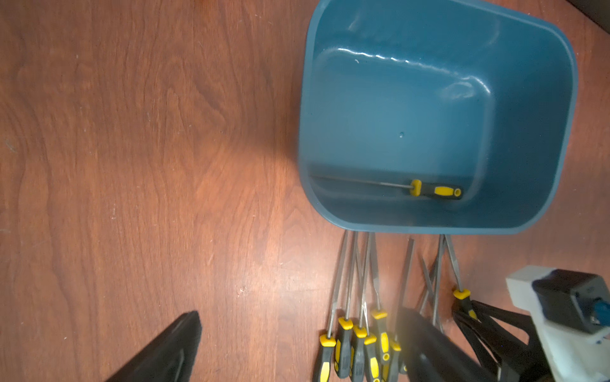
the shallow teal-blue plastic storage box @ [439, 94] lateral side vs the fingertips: right
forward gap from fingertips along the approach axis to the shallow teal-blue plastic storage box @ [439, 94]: 19 centimeters
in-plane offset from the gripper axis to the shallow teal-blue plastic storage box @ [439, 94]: right: 15 centimeters / up: 7 centimeters
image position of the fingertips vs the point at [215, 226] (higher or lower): lower
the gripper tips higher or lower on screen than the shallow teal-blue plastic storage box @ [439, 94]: lower
